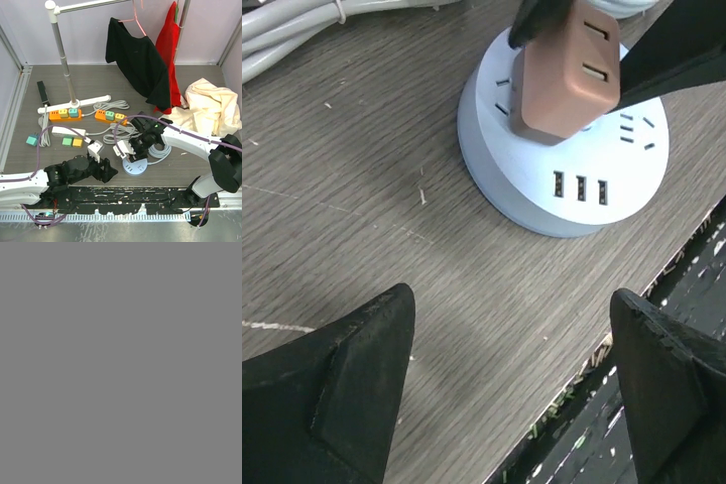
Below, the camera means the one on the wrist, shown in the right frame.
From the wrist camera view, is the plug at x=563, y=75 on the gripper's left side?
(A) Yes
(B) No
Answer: (B)
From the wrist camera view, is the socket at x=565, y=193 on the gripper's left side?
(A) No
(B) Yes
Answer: (A)
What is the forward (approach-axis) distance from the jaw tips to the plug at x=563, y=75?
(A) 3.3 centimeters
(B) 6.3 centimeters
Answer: (B)
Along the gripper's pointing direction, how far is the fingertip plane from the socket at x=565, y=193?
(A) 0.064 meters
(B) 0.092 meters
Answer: (A)
